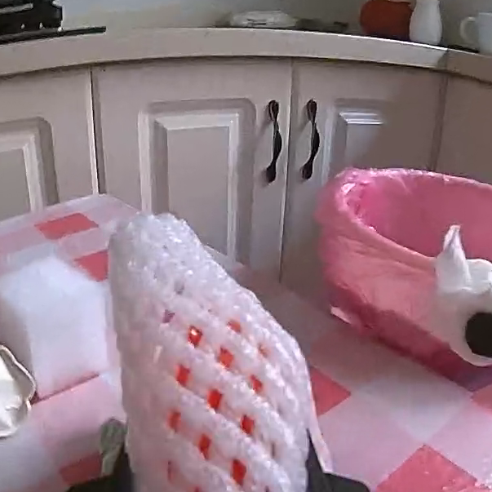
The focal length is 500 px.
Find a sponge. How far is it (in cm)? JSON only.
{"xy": [50, 312], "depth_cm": 27.1}
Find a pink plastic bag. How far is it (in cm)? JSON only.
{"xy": [376, 298], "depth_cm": 34.1}
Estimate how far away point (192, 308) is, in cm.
10.8
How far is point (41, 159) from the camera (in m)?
0.64
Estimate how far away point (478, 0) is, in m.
0.82
